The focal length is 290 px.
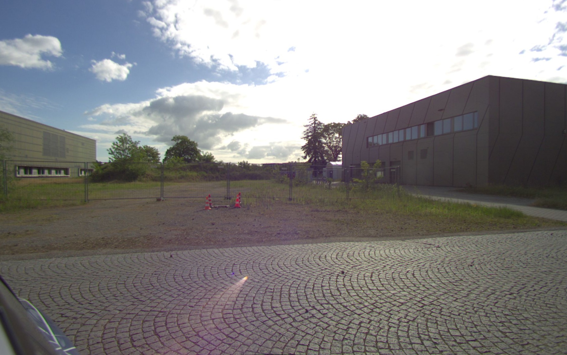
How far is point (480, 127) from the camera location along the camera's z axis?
27.1 metres

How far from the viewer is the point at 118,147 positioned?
164 feet

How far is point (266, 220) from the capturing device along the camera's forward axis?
9.66m

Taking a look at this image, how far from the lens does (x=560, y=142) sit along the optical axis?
28.4 meters

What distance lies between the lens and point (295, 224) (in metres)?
9.19

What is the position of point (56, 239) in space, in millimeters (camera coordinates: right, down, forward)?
(-5098, 1398, 6760)

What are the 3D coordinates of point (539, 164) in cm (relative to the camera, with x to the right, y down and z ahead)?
(2443, -107, 2761)

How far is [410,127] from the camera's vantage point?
36.9 meters

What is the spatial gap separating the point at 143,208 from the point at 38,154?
53.9 metres

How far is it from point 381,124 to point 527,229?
119 ft

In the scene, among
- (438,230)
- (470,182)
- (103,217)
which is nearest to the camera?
(438,230)

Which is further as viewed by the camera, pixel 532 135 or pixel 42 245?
pixel 532 135

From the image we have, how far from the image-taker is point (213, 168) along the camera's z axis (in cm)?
7041

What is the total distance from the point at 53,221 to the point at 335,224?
9073 millimetres

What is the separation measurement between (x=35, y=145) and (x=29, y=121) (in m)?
4.10

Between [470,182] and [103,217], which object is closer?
[103,217]

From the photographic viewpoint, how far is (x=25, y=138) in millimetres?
48601

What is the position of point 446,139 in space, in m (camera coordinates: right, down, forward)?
(17.67, -3.76, 31.21)

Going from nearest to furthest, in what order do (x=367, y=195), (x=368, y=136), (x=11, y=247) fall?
(x=11, y=247)
(x=367, y=195)
(x=368, y=136)

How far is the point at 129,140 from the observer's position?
50.8m

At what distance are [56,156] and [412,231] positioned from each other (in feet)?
227

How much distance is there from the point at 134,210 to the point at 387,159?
118ft
